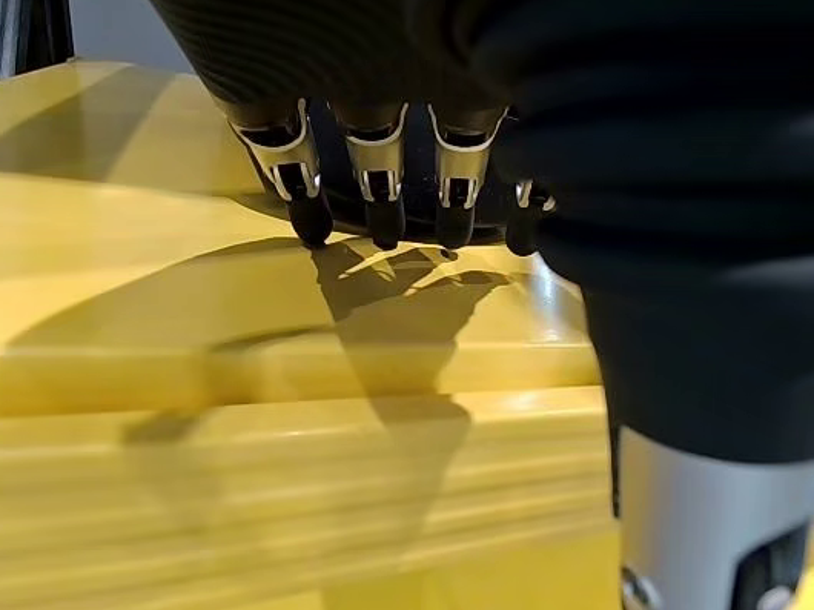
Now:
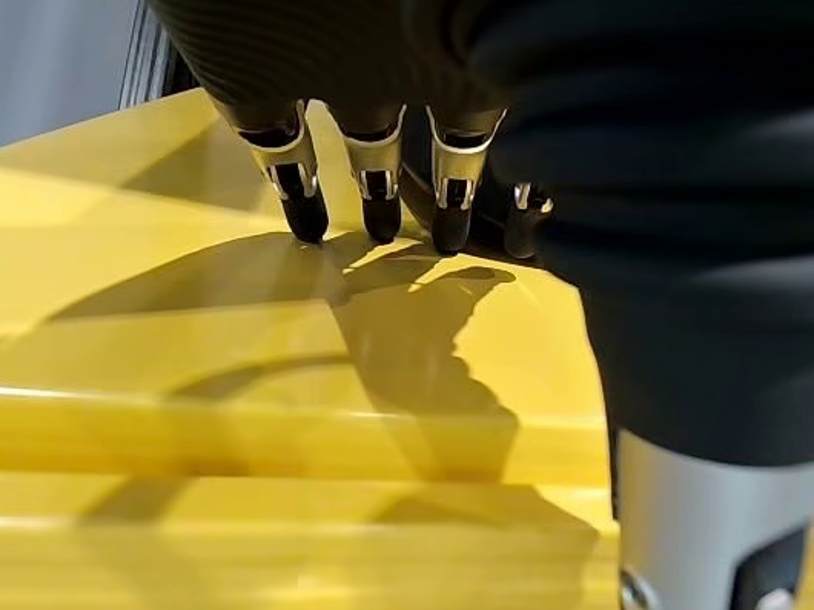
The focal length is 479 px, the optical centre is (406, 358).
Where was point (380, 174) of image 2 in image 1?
on the gripper
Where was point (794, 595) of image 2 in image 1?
on the gripper
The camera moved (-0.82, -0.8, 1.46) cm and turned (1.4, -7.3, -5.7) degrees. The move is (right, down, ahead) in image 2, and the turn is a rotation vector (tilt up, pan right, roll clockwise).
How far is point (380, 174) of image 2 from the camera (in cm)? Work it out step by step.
In image 1: it moves with the camera, so can't triangulate
Depth ~ 16.3 cm
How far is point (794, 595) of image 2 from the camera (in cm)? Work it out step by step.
In image 1: it moves with the camera, so can't triangulate
Depth ~ 6.7 cm
